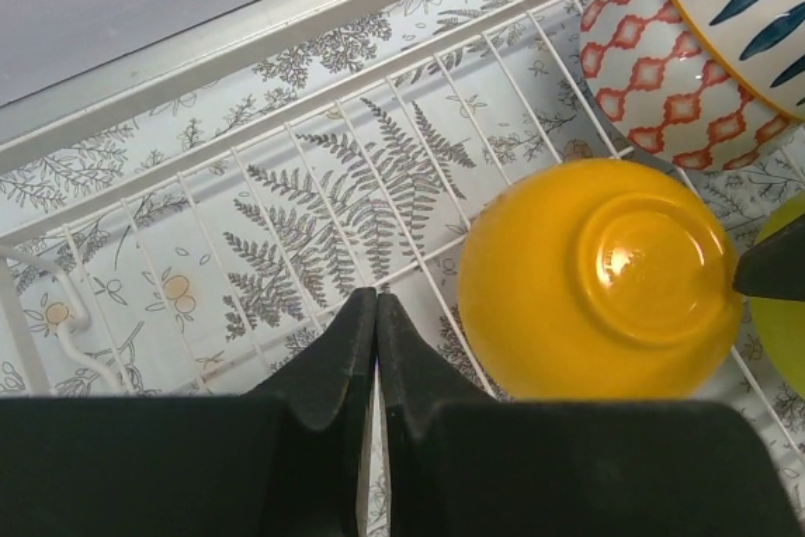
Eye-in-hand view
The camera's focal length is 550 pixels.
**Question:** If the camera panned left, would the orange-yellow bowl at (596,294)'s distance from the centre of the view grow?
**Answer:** yes

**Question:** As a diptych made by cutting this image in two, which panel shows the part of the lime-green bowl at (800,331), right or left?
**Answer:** right

